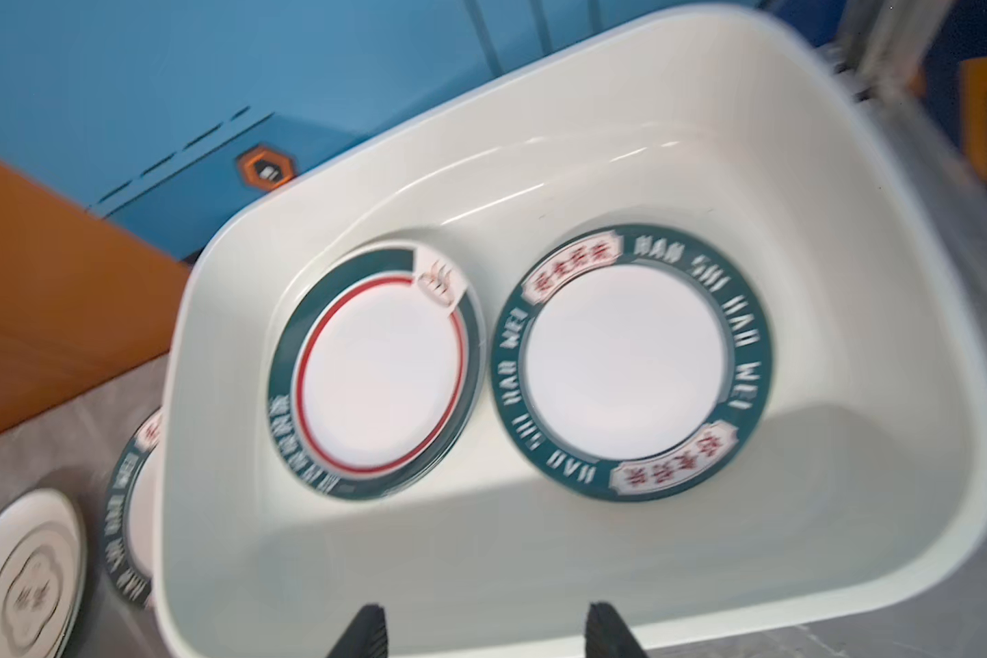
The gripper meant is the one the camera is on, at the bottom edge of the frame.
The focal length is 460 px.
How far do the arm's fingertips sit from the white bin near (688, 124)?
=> 0.358 meters
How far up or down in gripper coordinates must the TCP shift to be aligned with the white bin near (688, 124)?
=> 0.082 meters up
